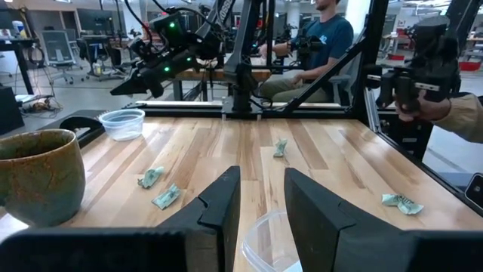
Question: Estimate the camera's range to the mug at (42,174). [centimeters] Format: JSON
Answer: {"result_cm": 28.8}

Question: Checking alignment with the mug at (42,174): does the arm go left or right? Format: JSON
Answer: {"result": "left"}

